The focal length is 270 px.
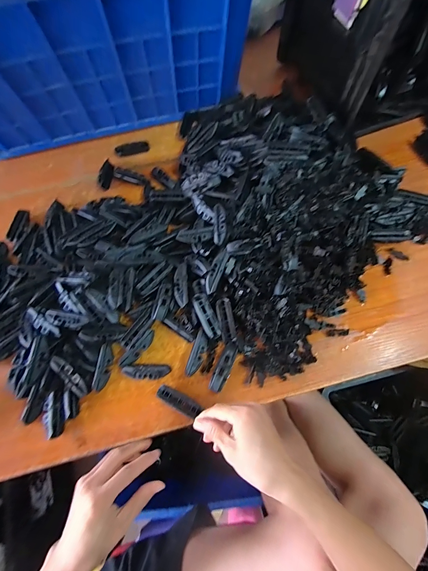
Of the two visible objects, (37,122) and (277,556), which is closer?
(277,556)

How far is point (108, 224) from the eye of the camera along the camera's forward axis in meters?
0.474

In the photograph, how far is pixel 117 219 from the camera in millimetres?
481

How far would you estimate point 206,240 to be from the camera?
446mm

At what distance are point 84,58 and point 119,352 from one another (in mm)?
499

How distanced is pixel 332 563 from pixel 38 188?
0.727 meters

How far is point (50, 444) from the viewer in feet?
1.255

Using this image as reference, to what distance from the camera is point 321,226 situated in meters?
0.432

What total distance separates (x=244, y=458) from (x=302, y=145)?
1.526ft

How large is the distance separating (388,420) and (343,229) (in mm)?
621

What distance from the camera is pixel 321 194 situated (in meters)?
0.435

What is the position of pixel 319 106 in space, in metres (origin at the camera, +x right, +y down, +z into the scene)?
(0.205, -0.349, 0.527)

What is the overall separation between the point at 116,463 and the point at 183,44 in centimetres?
65.9

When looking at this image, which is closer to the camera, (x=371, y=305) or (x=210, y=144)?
(x=371, y=305)

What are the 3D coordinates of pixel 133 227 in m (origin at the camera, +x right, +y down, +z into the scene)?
(-0.136, -0.098, 0.460)

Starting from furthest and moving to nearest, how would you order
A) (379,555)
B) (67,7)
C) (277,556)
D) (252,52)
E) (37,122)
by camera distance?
(252,52) > (37,122) > (67,7) > (277,556) > (379,555)

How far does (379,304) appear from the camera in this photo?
17.66 inches

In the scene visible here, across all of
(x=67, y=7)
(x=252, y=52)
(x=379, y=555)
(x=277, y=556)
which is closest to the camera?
(x=379, y=555)

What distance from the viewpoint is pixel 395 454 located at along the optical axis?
0.699 metres

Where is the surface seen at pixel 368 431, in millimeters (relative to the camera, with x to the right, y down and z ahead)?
(415, 392, 730)

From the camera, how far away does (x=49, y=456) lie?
14.92 inches

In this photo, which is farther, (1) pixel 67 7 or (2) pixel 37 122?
(2) pixel 37 122

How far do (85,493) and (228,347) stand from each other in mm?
241
